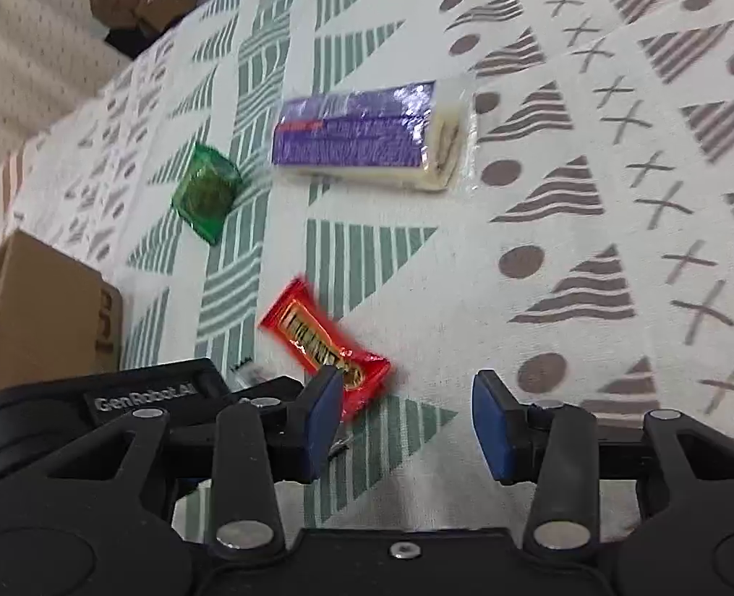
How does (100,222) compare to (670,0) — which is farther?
(100,222)

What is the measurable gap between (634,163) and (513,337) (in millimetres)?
84

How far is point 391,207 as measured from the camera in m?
0.25

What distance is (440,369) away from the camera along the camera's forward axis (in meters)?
0.20

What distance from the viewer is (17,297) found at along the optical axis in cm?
27.5

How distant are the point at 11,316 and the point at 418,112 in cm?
25.4

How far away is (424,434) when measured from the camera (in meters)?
0.19

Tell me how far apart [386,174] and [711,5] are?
0.582 ft

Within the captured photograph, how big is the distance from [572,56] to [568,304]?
12.8 centimetres

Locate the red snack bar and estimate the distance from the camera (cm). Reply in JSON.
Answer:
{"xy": [322, 341], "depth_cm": 22.5}

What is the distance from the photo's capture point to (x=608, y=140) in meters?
0.20

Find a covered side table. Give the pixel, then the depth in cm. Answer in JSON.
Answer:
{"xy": [7, 77], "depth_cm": 76.9}

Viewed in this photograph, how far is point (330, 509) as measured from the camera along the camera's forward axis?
8.00 inches

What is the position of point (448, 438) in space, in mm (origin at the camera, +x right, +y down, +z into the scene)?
(29, 51, 188)

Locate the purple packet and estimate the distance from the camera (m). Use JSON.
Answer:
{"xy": [369, 132], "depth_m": 0.247}

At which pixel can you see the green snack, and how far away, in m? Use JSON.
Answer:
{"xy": [206, 193], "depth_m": 0.321}

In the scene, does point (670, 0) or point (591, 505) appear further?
point (670, 0)

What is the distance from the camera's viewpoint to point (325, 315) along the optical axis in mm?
243

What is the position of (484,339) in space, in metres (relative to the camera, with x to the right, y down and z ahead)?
(0.043, 0.016, 0.196)

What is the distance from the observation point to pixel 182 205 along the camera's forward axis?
0.32 m

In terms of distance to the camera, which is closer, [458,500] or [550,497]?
[550,497]

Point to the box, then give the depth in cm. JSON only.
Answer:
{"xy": [29, 323], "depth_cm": 27.6}
